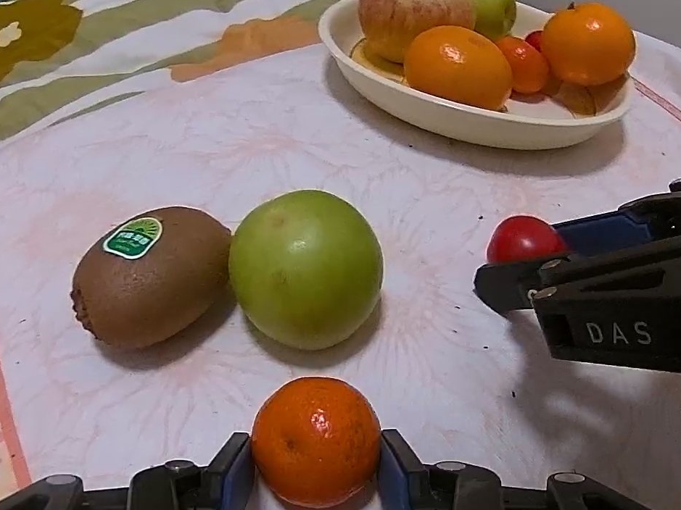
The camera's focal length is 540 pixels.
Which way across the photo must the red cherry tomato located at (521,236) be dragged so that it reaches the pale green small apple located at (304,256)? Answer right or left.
Left

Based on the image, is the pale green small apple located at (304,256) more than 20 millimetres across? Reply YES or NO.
YES

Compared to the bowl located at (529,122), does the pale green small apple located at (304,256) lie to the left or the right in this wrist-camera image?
Left

